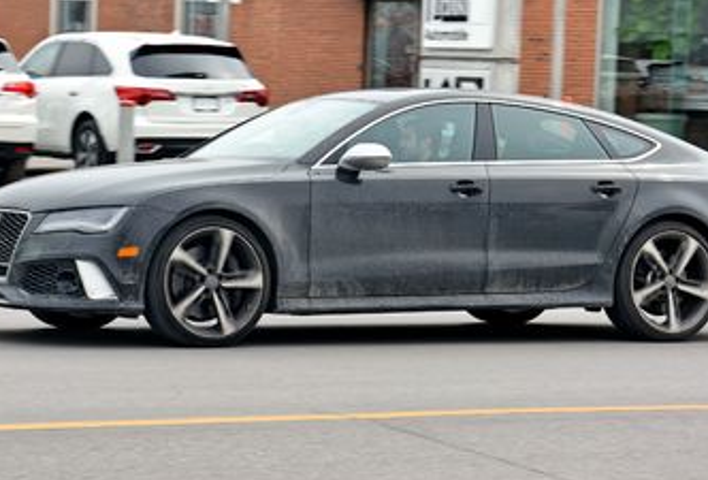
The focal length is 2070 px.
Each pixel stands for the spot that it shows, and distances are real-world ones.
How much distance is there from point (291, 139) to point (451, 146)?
3.26 ft

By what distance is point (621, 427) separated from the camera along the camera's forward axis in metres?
9.64

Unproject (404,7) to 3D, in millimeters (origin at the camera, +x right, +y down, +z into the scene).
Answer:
(838, -3884, 34609)

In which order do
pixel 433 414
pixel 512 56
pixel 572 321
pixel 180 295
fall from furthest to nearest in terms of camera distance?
pixel 512 56, pixel 572 321, pixel 180 295, pixel 433 414

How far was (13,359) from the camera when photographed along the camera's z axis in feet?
36.8

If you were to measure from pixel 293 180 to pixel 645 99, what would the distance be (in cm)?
1923

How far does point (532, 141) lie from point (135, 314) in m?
2.90

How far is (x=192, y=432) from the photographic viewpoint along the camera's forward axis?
8.95 m

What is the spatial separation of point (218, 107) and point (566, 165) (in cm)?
1103

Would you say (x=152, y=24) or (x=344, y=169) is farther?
(x=152, y=24)

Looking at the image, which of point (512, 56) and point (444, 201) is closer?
point (444, 201)

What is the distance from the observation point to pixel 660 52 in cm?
3024

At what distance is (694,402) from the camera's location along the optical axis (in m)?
10.6

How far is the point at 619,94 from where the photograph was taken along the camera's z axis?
3117cm

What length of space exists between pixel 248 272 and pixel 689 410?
2.83 meters

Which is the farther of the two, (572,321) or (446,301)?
(572,321)

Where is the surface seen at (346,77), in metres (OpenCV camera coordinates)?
(-0.13, -2.81, 35.95)

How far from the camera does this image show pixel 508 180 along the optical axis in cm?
1271

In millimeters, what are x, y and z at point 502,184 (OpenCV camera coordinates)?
(903, -338, 12674)

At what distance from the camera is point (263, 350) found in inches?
470

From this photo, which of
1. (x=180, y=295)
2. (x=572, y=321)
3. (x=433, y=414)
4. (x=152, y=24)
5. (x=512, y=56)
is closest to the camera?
(x=433, y=414)

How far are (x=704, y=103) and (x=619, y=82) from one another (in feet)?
6.53

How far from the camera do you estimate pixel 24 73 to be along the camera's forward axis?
939 inches
